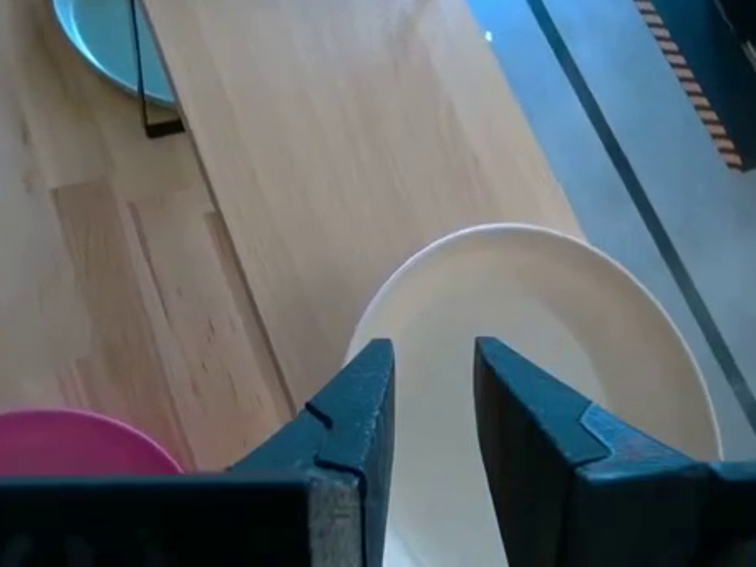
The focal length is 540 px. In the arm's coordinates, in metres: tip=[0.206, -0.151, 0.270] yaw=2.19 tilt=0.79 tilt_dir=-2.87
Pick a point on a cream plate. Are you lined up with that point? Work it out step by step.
Cream plate: pixel (559, 352)
Where the gripper would land if lowered straight down: (260, 443)
Gap right in the picture ≈ 0.127 m
Gap up in the picture ≈ 0.039 m
Picture right, in the arm's axes = (cos(yaw), sin(yaw)) = (cos(2.19), sin(2.19)) = (-0.580, 0.814)
Picture up, in the arm's axes = (-sin(yaw), cos(yaw)) = (-0.814, -0.580)
Move = gap right × picture right + gap up × picture up = 0.127 × (-0.580, 0.814) + 0.039 × (-0.814, -0.580) = (-0.105, 0.081) m
Target = tip + move = (0.206, -0.151) + (-0.105, 0.081) = (0.101, -0.070) m
Distance to move = √((-0.105)² + 0.081²) = 0.133 m
Lined up (within 0.02 m)? 0.133 ≥ 0.02, so no
